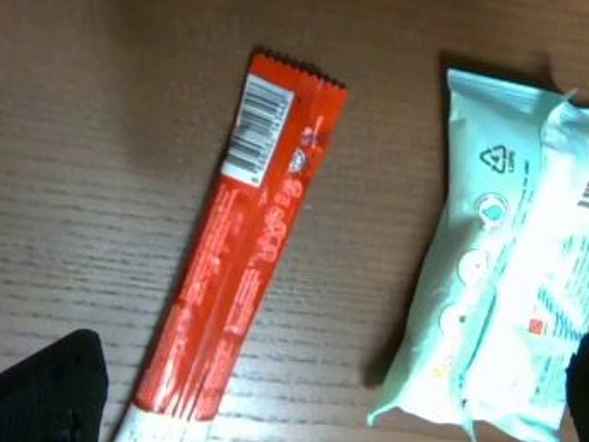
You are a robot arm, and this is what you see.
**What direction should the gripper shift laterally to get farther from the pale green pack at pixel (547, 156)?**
Left

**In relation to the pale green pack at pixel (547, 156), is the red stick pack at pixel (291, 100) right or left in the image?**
Left

